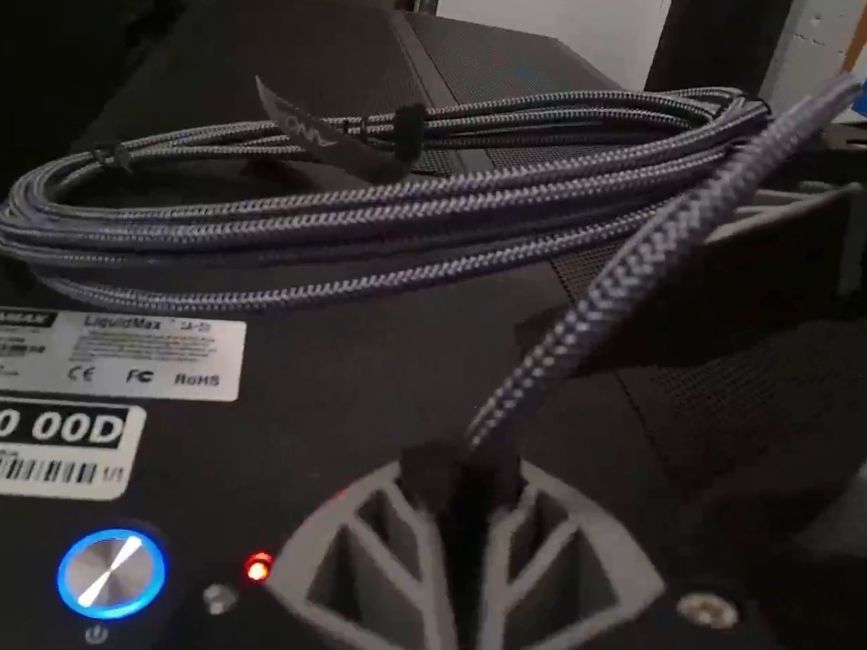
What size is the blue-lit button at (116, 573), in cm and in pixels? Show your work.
Real span ≈ 1.8 cm
Edges: (57, 573), (165, 573)
Span in pixels = 165 - 57 = 108 px
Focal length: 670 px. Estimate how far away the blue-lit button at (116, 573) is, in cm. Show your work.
Depth = focal length * real span / span in pixels = 670 * 1.8 / 108 = 11.2 cm
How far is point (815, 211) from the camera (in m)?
0.130
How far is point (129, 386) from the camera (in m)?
0.145
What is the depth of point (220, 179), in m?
0.239
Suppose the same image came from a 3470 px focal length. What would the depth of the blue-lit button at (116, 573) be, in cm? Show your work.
Depth = focal length * real span / span in pixels = 3470 * 1.8 / 108 = 57.8 cm
